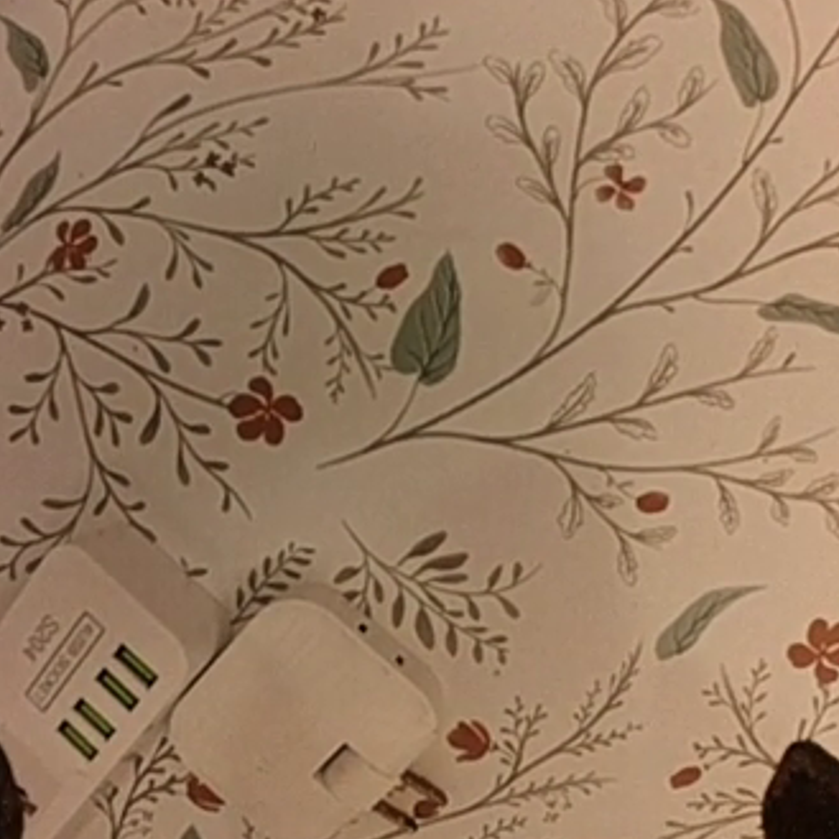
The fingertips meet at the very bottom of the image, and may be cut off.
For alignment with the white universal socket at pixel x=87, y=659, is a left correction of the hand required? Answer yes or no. yes
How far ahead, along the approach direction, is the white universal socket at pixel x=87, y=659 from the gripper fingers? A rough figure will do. 9 cm
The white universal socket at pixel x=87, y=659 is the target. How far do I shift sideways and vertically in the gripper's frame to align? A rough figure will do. 8 cm to the left, 7 cm down
